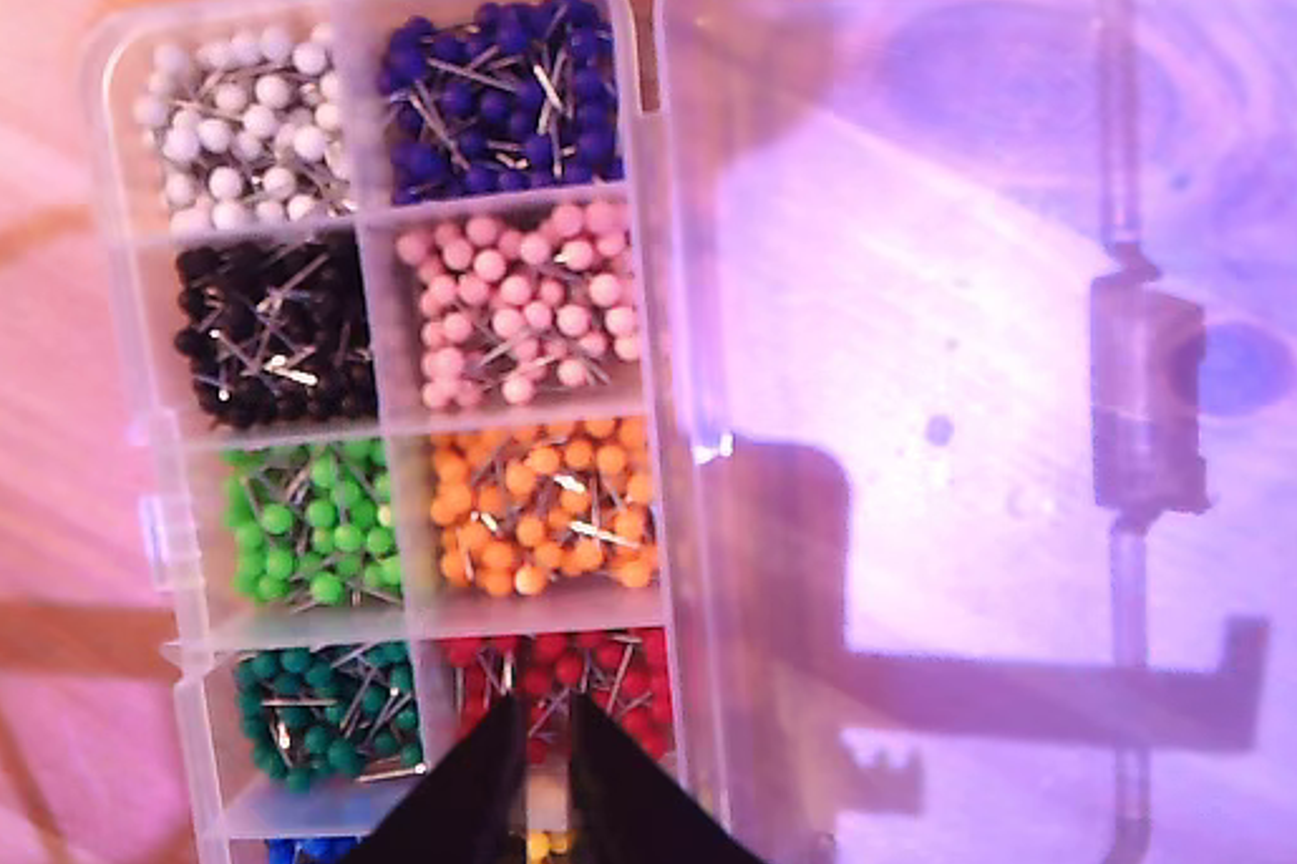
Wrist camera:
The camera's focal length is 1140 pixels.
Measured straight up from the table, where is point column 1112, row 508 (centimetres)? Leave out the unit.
0.0
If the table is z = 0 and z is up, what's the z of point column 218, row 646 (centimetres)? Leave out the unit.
1.6
